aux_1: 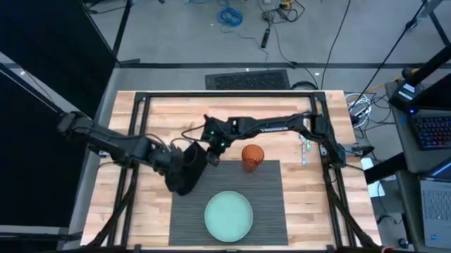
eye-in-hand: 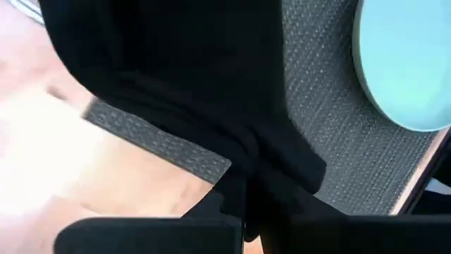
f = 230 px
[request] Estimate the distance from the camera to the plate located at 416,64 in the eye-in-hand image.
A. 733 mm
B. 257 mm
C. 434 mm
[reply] B. 257 mm
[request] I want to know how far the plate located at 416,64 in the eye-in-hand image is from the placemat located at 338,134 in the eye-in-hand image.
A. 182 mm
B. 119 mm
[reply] B. 119 mm
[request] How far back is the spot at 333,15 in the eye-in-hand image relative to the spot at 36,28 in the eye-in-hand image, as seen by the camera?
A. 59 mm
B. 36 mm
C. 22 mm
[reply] A. 59 mm
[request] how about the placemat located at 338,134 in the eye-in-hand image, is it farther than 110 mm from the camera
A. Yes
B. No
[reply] A. Yes
